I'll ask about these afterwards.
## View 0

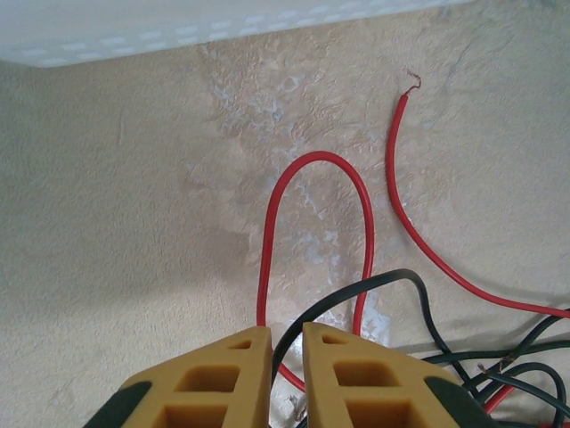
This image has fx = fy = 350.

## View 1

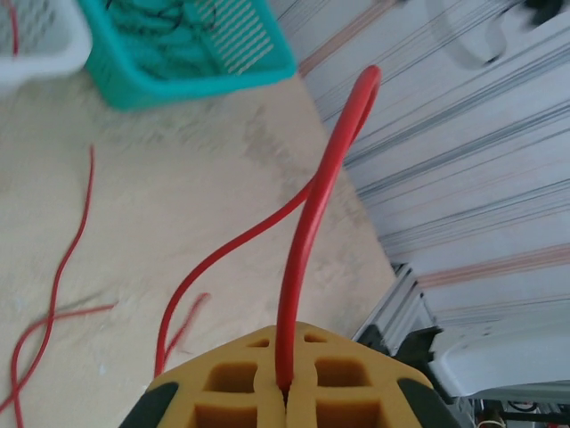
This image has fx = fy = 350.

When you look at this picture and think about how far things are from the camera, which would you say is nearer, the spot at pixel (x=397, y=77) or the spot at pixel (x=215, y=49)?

spot at pixel (x=215, y=49)

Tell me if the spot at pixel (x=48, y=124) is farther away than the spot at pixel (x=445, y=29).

no

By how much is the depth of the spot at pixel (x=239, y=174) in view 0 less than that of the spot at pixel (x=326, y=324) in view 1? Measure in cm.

37.4

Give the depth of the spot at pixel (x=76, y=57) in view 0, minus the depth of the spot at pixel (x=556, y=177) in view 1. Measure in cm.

-42.8

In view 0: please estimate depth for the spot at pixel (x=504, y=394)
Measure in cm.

15.4

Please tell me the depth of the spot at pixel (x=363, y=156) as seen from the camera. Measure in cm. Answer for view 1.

73.2

